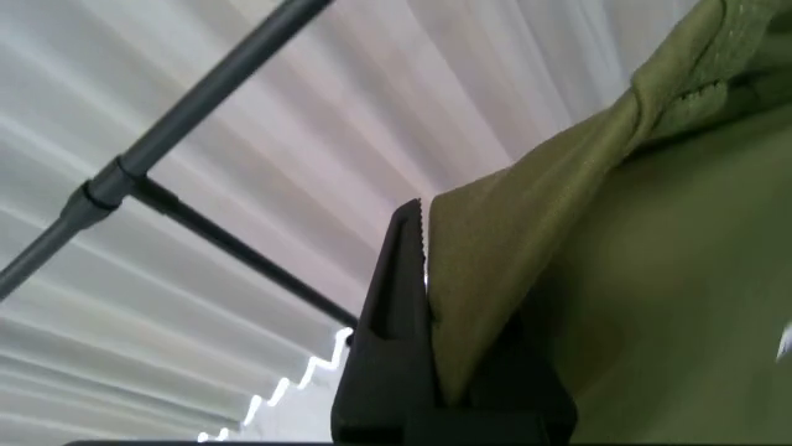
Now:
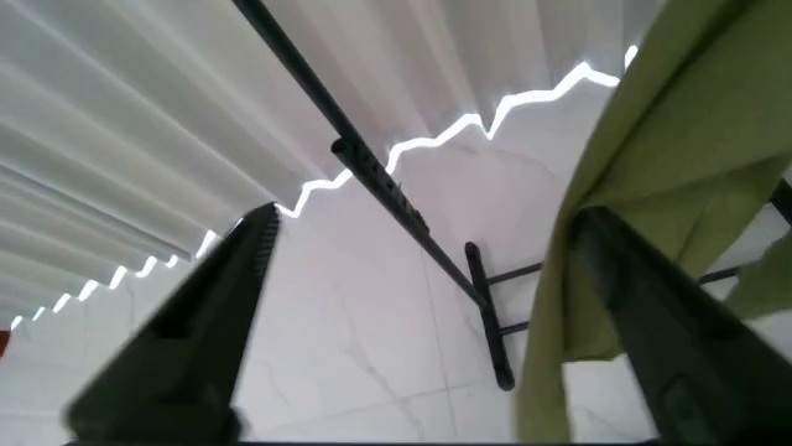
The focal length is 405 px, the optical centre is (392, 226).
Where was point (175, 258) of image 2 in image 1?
[225, 430]
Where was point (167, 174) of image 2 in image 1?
[212, 353]
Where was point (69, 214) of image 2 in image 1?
[127, 407]
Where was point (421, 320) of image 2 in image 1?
out of view
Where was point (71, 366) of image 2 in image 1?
out of view
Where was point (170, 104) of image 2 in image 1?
[211, 294]
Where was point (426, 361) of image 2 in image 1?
out of view
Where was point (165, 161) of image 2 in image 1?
[209, 343]
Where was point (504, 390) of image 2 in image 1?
out of view
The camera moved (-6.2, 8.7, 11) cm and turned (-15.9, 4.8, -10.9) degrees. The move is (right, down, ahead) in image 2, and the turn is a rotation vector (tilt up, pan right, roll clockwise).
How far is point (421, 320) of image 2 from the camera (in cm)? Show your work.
Same point in image 1: out of view, so can't triangulate
Depth by eye: about 113.8 cm
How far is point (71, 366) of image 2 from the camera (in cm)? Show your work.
Same point in image 1: out of view, so can't triangulate
Depth by eye: about 168.3 cm
